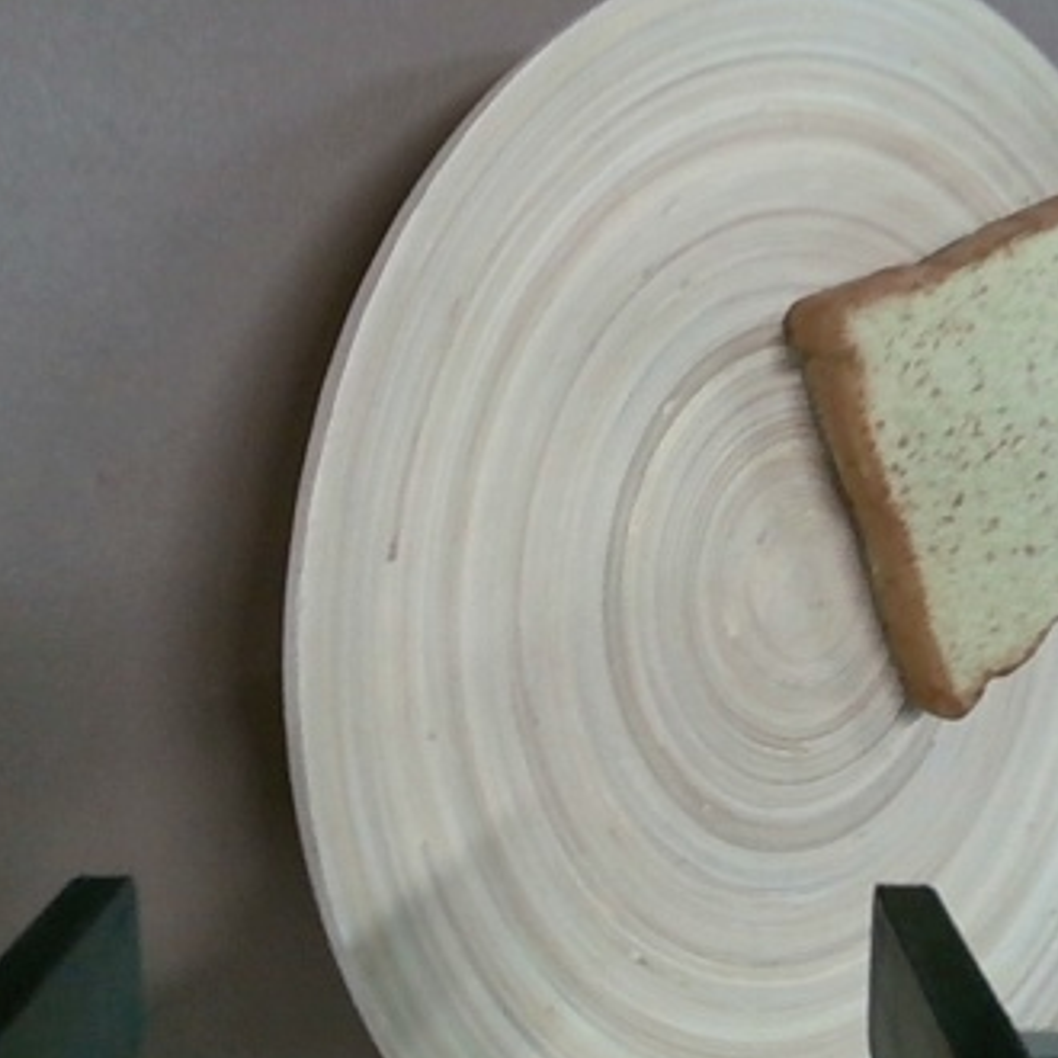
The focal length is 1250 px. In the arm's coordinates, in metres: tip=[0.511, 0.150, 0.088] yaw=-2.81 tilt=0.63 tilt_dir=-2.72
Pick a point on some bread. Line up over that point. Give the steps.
Bread: at (1037, 395)
Spot straight below the gripper: (345, 810)
Gap right in the picture ≈ 0.196 m
Gap up in the picture ≈ 0.067 m
Picture right, in the arm's axes = (cos(yaw), sin(yaw)) = (cos(-2.81), sin(-2.81)) = (-0.946, -0.326)
Picture up, in the arm's axes = (-sin(yaw), cos(yaw)) = (0.326, -0.946)
Move = gap right × picture right + gap up × picture up = 0.196 × (-0.946, -0.326) + 0.067 × (0.326, -0.946) = (-0.164, -0.127) m
Goal = tip + move = (0.511, 0.150) + (-0.164, -0.127) = (0.347, 0.023) m
Length of the move = √((-0.164)² + (-0.127)²) = 0.207 m
Lined up before moving (within 0.02 m)? 0.207 ≥ 0.02, so no
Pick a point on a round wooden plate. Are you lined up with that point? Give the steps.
Round wooden plate: at (617, 771)
Spot straight below the gripper: (345, 810)
Gap right in the picture ≈ 0.075 m
Gap up in the picture ≈ -0.013 m, ignoring height (the point only appears above the landing spot because of the viewpoint)
Picture right, in the arm's axes = (cos(yaw), sin(yaw)) = (cos(-2.81), sin(-2.81)) = (-0.946, -0.326)
Picture up, in the arm's axes = (-sin(yaw), cos(yaw)) = (0.326, -0.946)
Move = gap right × picture right + gap up × picture up = 0.075 × (-0.946, -0.326) + (-0.013) × (0.326, -0.946) = (-0.075, -0.012) m
Goal = tip + move = (0.511, 0.150) + (-0.075, -0.012) = (0.436, 0.138) m
Length of the move = √((-0.075)² + (-0.012)²) = 0.076 m
Lined up (within 0.02 m)? 0.076 ≥ 0.02, so no
